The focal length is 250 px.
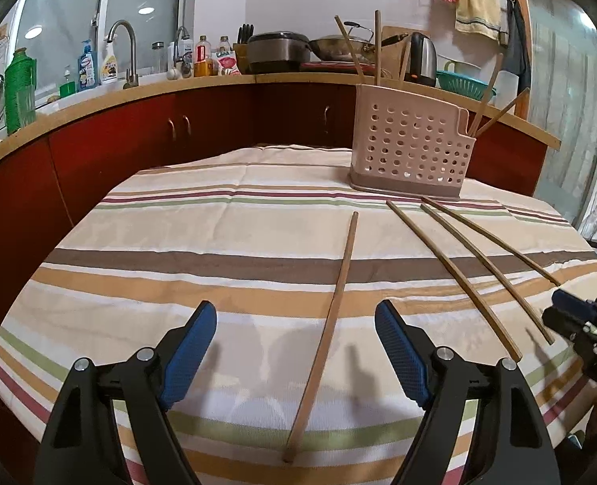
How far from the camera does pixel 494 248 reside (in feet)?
0.756

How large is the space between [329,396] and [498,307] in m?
0.171

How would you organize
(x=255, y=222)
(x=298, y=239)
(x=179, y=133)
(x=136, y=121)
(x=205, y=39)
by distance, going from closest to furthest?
(x=298, y=239) < (x=255, y=222) < (x=136, y=121) < (x=179, y=133) < (x=205, y=39)

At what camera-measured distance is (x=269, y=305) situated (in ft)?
0.559

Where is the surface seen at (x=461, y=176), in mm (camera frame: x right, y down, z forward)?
(249, -100, 305)

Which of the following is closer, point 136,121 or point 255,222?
point 255,222

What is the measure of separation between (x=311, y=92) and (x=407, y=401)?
89.4 centimetres

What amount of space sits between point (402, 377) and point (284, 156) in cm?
46.8

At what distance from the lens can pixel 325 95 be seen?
0.733 metres

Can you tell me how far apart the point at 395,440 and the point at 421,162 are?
31.7 cm

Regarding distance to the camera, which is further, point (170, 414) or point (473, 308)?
point (473, 308)

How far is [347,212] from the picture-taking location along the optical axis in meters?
0.279

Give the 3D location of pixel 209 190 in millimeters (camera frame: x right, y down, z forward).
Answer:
(-123, -72, 320)

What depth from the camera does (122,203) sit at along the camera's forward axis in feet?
0.968

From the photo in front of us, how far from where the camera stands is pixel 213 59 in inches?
35.80

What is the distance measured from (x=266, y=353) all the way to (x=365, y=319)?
7.2cm

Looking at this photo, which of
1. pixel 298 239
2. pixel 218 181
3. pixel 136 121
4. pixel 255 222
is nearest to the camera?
pixel 298 239

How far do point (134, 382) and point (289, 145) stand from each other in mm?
573

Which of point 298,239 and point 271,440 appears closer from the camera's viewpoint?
point 271,440

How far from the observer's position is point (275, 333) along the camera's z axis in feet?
0.498

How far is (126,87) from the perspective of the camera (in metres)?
0.688

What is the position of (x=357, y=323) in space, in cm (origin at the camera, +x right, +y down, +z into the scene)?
(4.1, 5.6, 15.9)

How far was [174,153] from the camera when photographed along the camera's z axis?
0.650 metres
